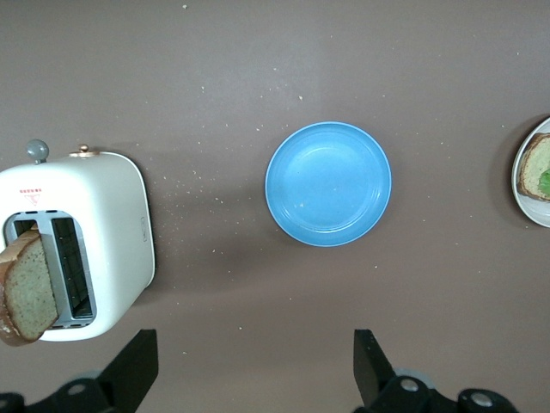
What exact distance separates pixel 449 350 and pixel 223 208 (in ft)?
1.656

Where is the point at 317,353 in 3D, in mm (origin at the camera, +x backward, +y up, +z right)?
(-621, -268, 74)

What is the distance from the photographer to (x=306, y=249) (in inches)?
22.50

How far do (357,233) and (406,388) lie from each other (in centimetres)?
45.6

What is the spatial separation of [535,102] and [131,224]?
2.129 ft

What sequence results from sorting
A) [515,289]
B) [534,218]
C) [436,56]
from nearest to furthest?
[436,56]
[534,218]
[515,289]

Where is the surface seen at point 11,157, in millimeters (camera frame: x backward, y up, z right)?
(-512, 81, -413)

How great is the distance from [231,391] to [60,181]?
1.594 ft

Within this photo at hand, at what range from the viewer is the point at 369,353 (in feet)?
0.412

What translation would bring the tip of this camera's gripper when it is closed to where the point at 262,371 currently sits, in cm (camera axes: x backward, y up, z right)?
(-46.1, -24.1, -1.9)

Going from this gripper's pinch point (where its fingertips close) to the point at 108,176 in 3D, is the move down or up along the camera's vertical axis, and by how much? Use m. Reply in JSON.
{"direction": "up", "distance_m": 0.105}

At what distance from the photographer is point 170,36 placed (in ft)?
1.585

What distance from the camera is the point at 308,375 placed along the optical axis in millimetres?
632

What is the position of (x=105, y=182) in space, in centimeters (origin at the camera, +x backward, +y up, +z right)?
(-40.8, 3.4, -21.3)

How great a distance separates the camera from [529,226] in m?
0.581

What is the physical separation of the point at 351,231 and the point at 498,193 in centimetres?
26.4

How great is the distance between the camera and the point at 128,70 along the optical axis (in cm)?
49.1

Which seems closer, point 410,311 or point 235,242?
point 235,242

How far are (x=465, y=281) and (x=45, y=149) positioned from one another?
675mm

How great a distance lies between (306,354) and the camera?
0.621 meters

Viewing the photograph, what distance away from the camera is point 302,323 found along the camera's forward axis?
0.605 m

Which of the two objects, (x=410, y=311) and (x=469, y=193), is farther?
(x=410, y=311)

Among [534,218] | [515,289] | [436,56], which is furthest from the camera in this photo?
[515,289]

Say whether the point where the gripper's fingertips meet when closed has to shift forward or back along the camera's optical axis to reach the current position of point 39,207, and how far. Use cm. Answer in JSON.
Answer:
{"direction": "forward", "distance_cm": 20.6}

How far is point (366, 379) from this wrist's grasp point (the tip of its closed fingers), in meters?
0.058

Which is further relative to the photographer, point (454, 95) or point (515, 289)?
point (515, 289)

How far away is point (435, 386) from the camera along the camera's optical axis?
2.136 ft
